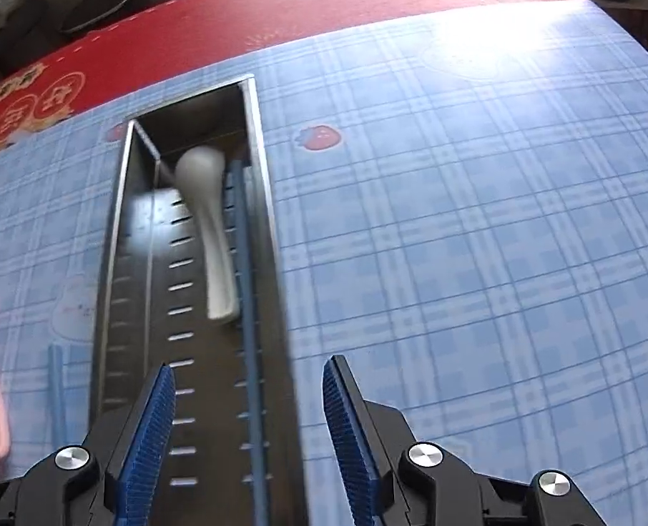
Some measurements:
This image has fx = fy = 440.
Need to know the nearer one: the spot at pixel x=413, y=457 or the spot at pixel x=218, y=205.
the spot at pixel x=413, y=457
From the camera's point of view, is the spot at pixel x=26, y=156 or the spot at pixel x=391, y=206 farther away?
the spot at pixel x=26, y=156
I want to know how far the spot at pixel x=179, y=244 is from the camera. Report lengths in centimeters.
26.0 cm
what is distance between the spot at pixel x=26, y=156 and the spot at pixel x=391, y=206
Report lengths in centimeters.
35.5 cm
